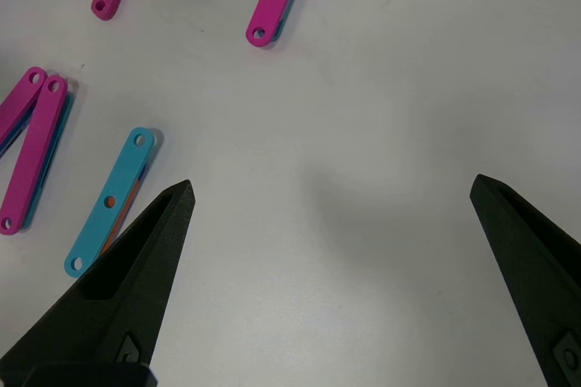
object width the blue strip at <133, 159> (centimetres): 2.0
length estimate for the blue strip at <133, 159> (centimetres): 11.8
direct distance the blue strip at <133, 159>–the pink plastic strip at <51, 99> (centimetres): 8.9
